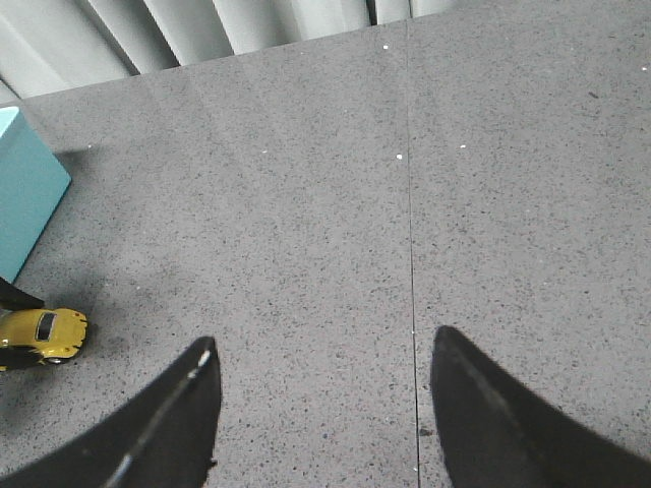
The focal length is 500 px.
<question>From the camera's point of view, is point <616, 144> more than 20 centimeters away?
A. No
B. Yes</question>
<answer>B.</answer>
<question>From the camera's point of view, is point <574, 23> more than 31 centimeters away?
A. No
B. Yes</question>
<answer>B.</answer>
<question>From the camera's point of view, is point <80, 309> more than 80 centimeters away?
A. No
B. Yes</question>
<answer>A.</answer>
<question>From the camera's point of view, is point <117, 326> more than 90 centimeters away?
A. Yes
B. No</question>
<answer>B.</answer>
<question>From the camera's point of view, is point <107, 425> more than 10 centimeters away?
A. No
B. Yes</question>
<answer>A.</answer>
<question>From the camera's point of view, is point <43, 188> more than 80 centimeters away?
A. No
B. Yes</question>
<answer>A.</answer>
